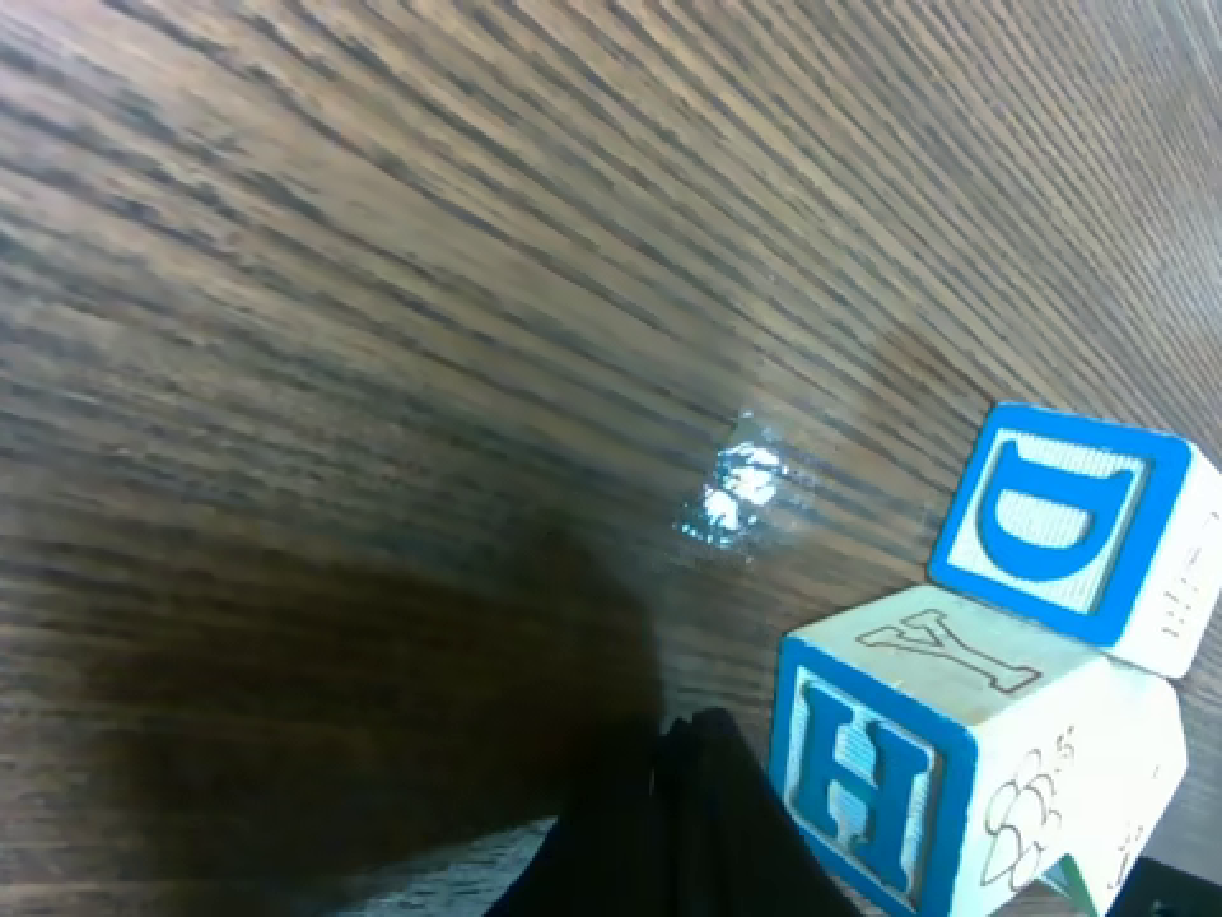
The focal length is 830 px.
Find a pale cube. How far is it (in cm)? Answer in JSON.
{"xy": [1098, 518], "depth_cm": 11.0}
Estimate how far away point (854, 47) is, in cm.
9.2
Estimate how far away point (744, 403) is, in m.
0.095
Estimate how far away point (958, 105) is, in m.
0.105
